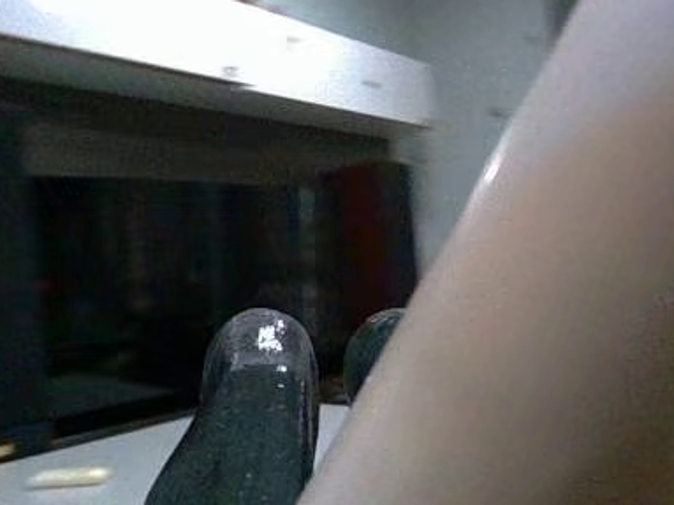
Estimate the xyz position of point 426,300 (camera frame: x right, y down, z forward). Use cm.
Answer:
(0.8, 0.5, 6.8)

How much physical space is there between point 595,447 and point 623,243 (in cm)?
1.6

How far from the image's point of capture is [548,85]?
0.06 m

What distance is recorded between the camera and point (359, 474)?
6.2cm

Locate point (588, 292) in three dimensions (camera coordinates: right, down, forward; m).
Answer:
(0.019, 0.003, 0.054)

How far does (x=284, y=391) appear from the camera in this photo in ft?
0.30

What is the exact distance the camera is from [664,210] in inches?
2.00

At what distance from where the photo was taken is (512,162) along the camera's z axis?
0.06 m

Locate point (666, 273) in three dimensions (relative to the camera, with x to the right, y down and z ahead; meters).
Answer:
(0.023, 0.002, 0.052)

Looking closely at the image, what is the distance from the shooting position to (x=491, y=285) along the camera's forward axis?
0.194 ft

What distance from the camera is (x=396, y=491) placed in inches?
2.37

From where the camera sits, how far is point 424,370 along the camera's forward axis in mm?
62

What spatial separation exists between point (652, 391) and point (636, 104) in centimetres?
2.1

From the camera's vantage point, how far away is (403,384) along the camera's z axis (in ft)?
0.21
